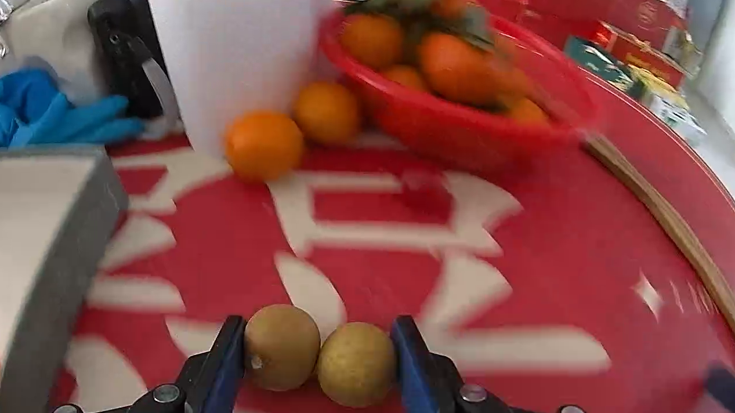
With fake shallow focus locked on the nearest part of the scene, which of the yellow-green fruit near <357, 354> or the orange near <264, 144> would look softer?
the orange

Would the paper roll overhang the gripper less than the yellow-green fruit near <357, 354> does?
no

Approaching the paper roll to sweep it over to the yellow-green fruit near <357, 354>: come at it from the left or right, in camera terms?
left

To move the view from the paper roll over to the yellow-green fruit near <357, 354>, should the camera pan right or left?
right

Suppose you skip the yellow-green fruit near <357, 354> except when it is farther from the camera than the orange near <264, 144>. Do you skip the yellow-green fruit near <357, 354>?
yes

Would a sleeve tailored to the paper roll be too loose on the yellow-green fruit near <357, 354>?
yes

